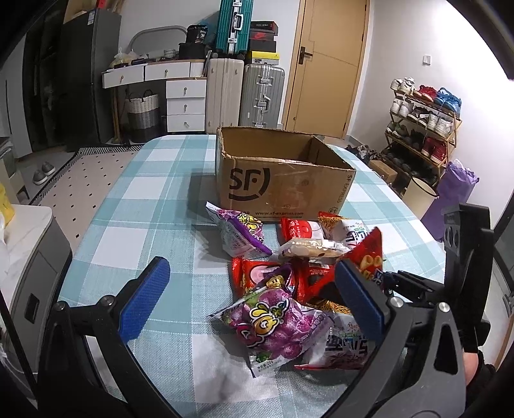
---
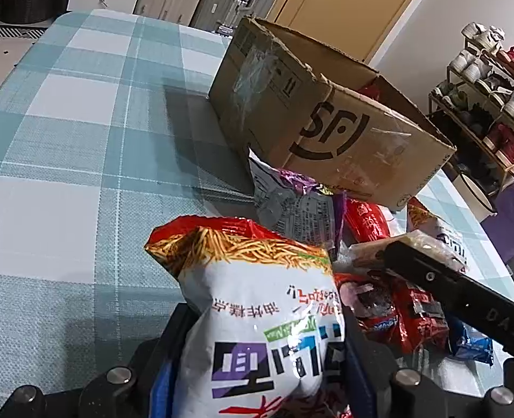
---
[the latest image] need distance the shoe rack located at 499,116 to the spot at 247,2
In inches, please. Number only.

67.7

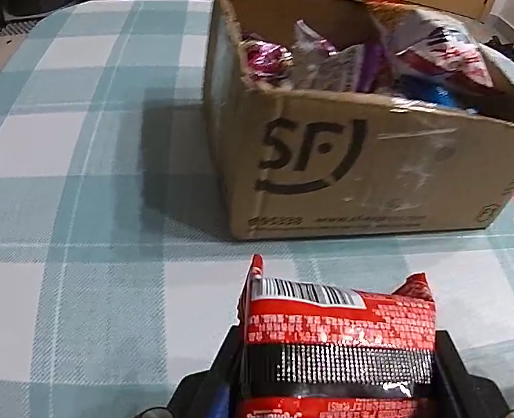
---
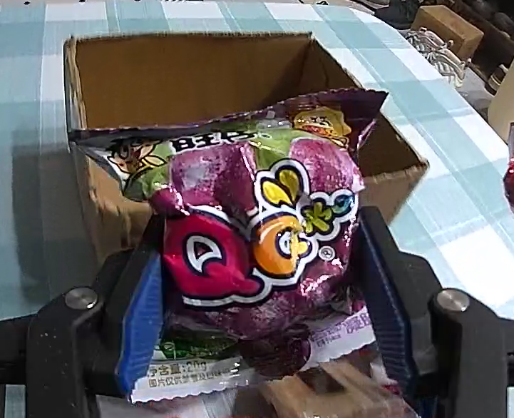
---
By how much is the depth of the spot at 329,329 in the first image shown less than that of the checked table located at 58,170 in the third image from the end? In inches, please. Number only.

3.1

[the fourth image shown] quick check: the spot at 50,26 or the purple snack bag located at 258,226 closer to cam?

purple snack bag located at 258,226

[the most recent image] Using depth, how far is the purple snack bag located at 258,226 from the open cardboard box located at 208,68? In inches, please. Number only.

12.6

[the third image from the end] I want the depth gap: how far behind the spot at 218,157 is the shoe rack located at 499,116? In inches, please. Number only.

49.1

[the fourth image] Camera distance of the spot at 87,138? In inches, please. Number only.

4.9

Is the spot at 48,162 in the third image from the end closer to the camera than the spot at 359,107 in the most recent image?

No.

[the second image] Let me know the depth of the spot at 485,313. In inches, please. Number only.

8.6

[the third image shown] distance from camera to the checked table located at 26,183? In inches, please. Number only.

12.4

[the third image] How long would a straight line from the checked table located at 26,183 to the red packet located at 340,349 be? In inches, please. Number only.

12.3

